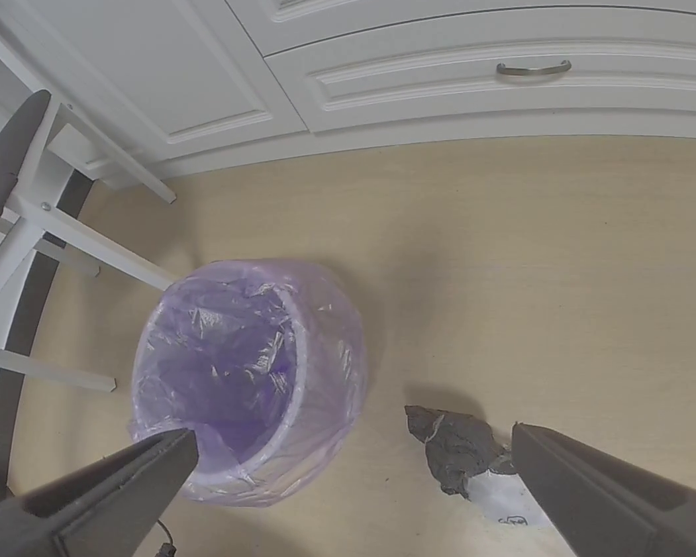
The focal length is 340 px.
In this image, the depth of the point at [481, 40] is roughly 0.391 m.
Between the point at [461, 103] and the point at [544, 553], the object deeper in the scene is the point at [461, 103].
Measured from the camera, the point at [86, 324] is 0.807 m away.
The z-distance from the camera to the point at [464, 22] is 0.370 m.
The picture puts the point at [297, 16] at a depth of 0.398 m.
